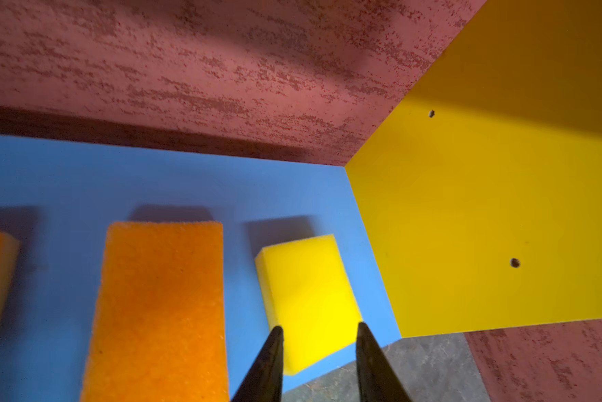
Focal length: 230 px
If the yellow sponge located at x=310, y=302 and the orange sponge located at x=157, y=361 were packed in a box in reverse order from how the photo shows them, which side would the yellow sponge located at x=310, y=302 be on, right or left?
Left
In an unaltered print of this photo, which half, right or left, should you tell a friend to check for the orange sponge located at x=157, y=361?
Left
